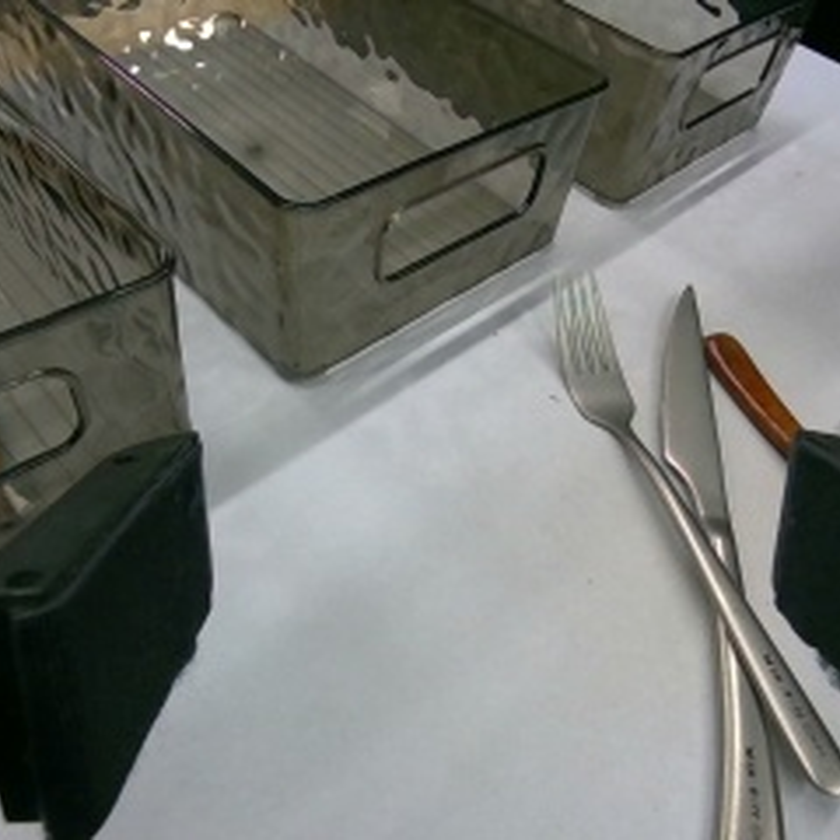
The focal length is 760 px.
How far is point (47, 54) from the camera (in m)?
0.285
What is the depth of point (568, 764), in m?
0.204
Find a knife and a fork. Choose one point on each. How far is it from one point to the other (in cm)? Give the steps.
Knife: pixel (750, 757), depth ≈ 20.7 cm
Fork: pixel (586, 344), depth ≈ 30.5 cm
Offset across the image ≈ 12.6 cm
Depth offset = 30.5 - 20.7 = 9.8 cm
Distance = sqrt(offset across the image^2 + depth offset^2) = sqrt(12.6^2 + 9.8^2) = 16.0 cm
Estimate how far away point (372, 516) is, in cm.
24.5
